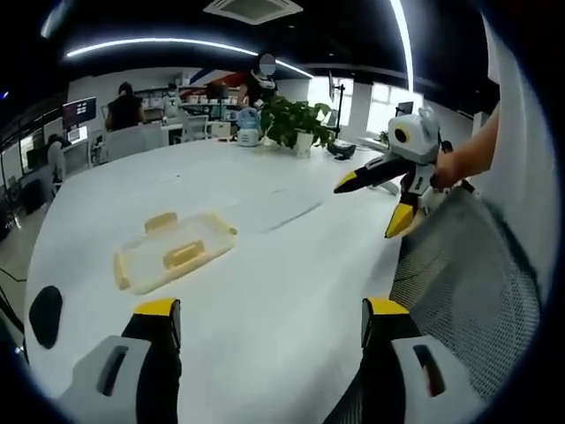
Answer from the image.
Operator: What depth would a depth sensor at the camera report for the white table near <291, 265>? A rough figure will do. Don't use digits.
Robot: Twenty-six centimetres.
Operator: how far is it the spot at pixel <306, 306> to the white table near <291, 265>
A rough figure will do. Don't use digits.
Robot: Seven centimetres.
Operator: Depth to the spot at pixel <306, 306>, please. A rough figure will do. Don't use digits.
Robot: Twenty centimetres.
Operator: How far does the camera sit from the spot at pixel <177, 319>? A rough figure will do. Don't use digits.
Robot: Eight centimetres.
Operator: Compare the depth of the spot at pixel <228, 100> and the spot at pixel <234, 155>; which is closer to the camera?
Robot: The spot at pixel <234, 155>.
